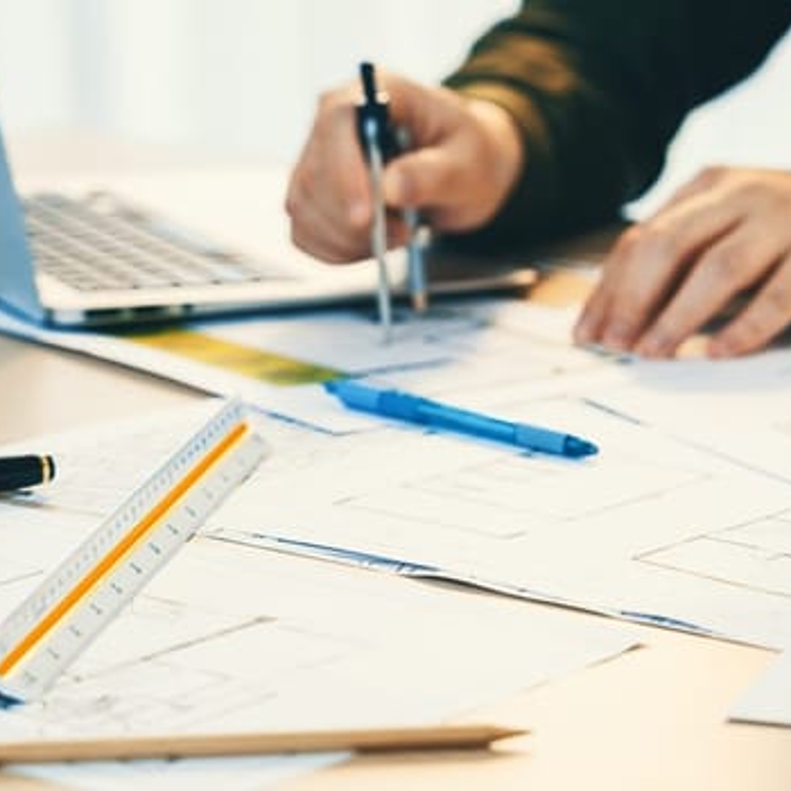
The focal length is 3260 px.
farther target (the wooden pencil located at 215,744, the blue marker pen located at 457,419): the blue marker pen
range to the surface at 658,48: 1.89 m
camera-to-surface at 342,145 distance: 1.57 m
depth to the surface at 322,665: 1.07 m
